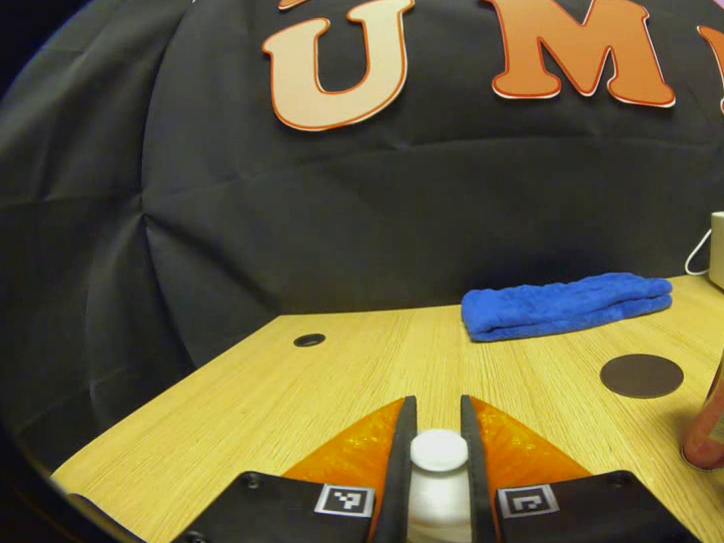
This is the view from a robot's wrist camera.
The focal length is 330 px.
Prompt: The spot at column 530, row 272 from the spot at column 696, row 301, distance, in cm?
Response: 32.6

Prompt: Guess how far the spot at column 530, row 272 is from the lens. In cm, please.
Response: 52.2

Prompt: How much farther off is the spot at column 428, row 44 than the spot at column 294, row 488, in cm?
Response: 34.8

